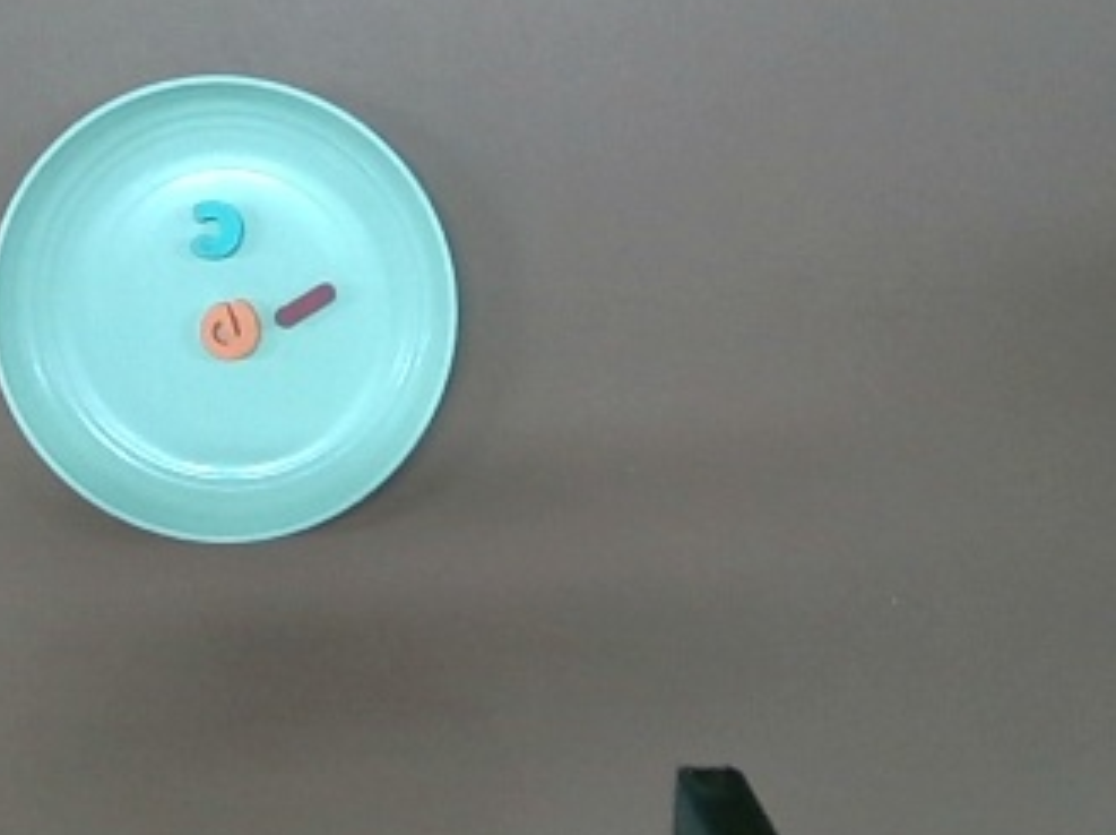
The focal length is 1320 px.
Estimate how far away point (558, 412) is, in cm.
58.2
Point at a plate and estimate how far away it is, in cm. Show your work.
Position in the image: (215, 395)
Endpoints: (222, 76), (222, 541)
Size in the image = 541 - 76 = 465 px
True size ~ 19.7 cm
Depth = focal length * true size / size in the image = 1320 * 19.7 / 465 = 55.9 cm
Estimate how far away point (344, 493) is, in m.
0.563
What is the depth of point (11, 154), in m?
0.570
